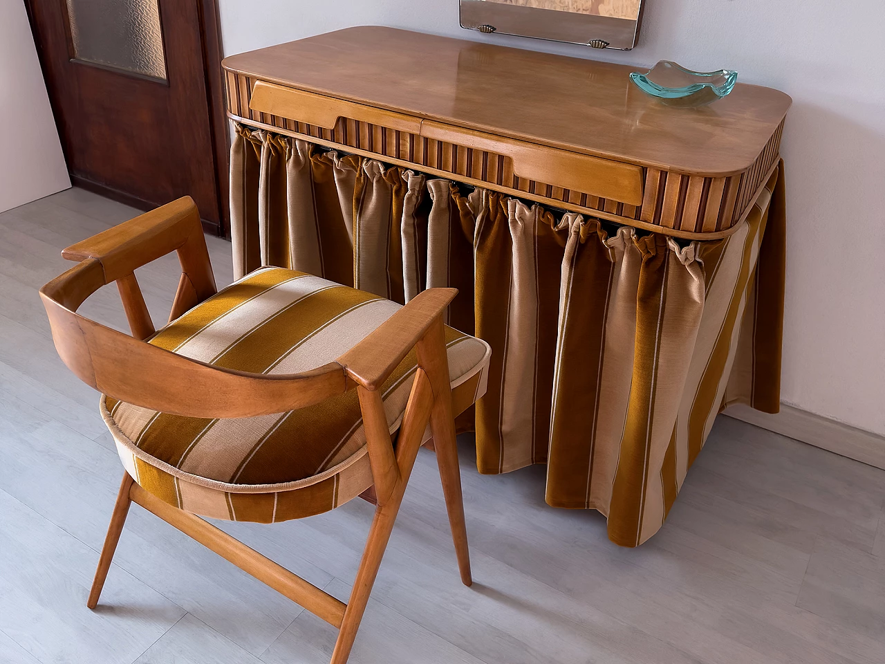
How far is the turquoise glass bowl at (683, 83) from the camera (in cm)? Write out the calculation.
Edge pixels: (629, 75), (731, 91)
Actual size: about 19.8 cm
Size in pixels = sqrt((731 - 629)^2 + (91 - 75)^2) = 103 px
Focal length: about 710 px
Depth = focal length * actual size / size in pixels = 710 * 19.8 / 103 = 136.5 cm
